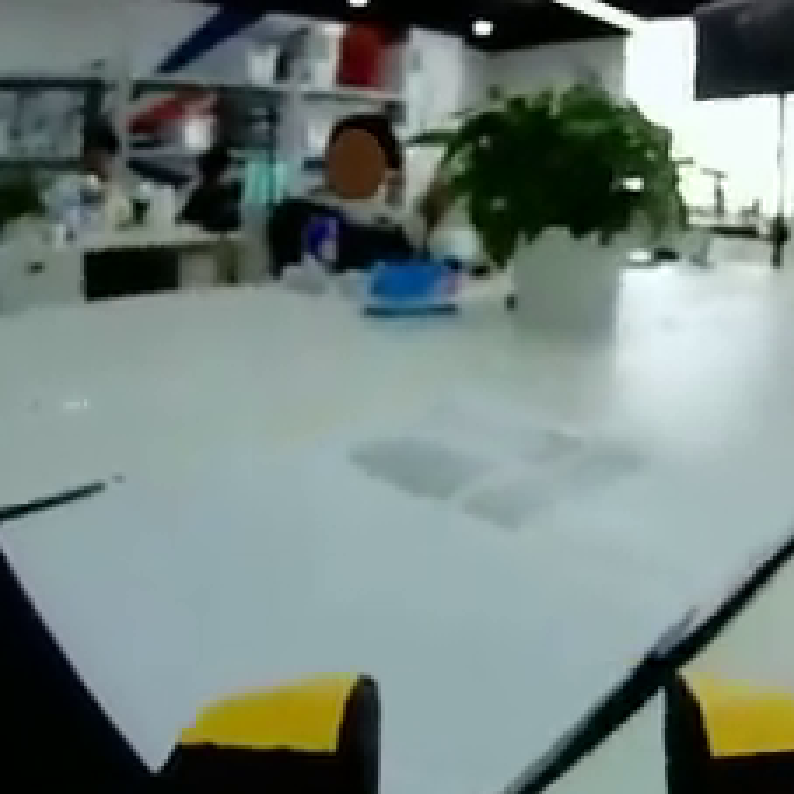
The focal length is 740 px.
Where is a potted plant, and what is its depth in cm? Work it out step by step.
Position in the image: (564, 173)
Opposite edges: (486, 247), (670, 147)
Size in the image = sqrt((670 - 486)^2 + (247 - 147)^2) = 209 px
Physical size ≈ 25.4 cm
Depth = focal length * physical size / size in the image = 740 * 25.4 / 209 = 89.9 cm
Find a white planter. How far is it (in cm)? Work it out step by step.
Position in the image: (564, 278)
Opposite edges: (513, 273), (617, 290)
Size in the image = sqrt((617 - 513)^2 + (290 - 273)^2) = 105 px
Physical size ≈ 13.4 cm
Depth = focal length * physical size / size in the image = 740 * 13.4 / 105 = 94.4 cm
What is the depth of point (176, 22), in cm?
484.1
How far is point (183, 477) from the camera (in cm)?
40.9
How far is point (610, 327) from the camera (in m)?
0.975
